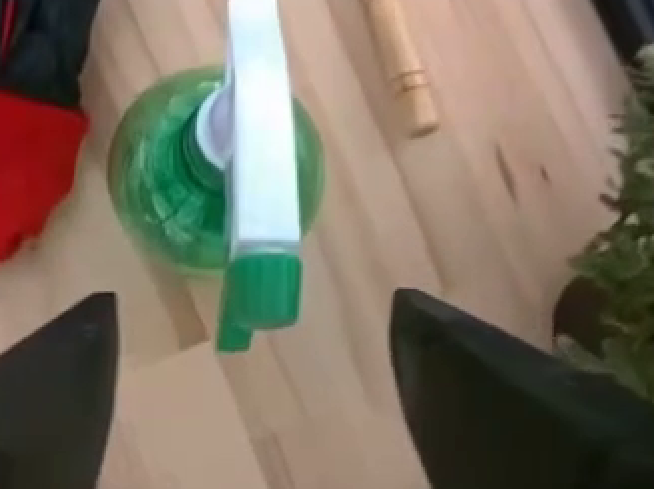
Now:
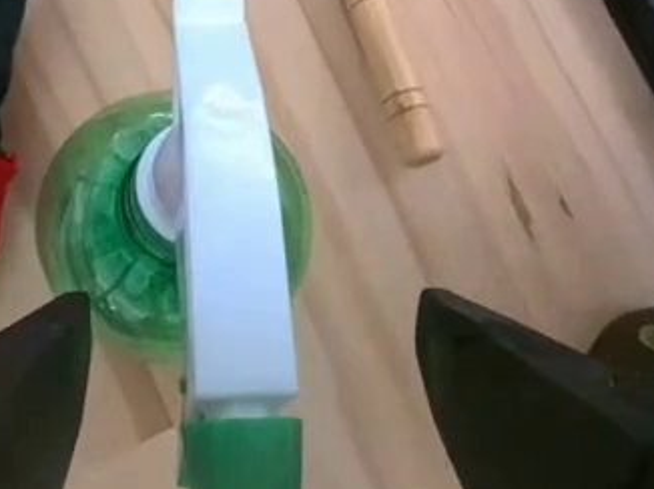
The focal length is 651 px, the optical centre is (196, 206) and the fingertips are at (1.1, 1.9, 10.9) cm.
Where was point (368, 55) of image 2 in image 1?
[380, 41]
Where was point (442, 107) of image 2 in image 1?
[441, 87]
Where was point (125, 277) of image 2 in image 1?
[179, 208]
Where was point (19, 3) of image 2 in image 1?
out of view
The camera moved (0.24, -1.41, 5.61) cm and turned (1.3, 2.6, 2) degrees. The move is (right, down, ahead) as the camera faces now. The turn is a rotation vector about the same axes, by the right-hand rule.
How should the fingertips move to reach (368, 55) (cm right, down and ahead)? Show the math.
Same point in image 1: (380, 41)
Lens distortion: small
With the camera's turn undone = (380, 41) rotated by (-1.3, -2.6, -2) degrees = (342, 53)
Shift in x = 342 - 368 = -26 px
Pixels from centre = 342 - 196 = 146 px
Depth = (focal length * move right - pixels from centre * move ahead) / shift = (651 * 0.24 - 146 * 5.61) / (-26) = (156.24 - 819.06) / (-26) = -662.82 / (-26) = 25.5 cm
Right of the camera = (x - centre x) * depth / focal length = (368 - 196) * 25.5 / 651 = 6.7 cm
Down from the camera = (y - centre y) * depth / focal length = (55 - 206) * 25.5 / 651 = -5.9 cm
Offset = (right, down, depth) - fingertips = (6.7, -5.9, 25.5) - (1.1, 1.9, 10.9) = (5.6, -7.8, 14.6) cm
Between the fingers? no
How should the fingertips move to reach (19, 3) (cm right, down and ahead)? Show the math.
Same point in image 1: out of view, so can't triangulate
Depth ~ 22.1 cm
Right of the camera = (x - centre x) * depth / focal length = (19 - 196) * 22.1 / 651 = -6.0 cm
Down from the camera = (y - centre y) * depth / focal length = (3 - 206) * 22.1 / 651 = -6.9 cm
Offset = (right, down, depth) - fingertips = (-6.0, -6.9, 22.1) - (1.1, 1.9, 10.9) = (-7.1, -8.8, 11.2) cm
Between the fingers? no
